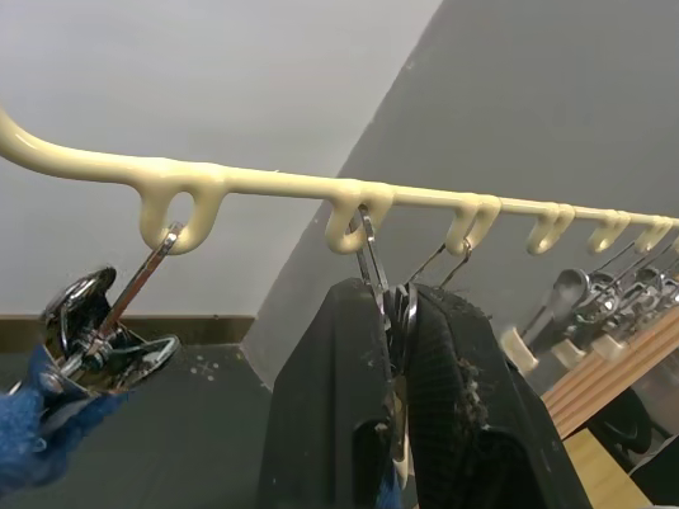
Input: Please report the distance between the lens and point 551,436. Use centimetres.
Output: 6.5 centimetres
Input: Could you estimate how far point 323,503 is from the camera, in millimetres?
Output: 59 millimetres
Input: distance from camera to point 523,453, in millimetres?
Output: 61 millimetres
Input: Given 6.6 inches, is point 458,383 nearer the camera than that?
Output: yes
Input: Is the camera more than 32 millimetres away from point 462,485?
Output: yes
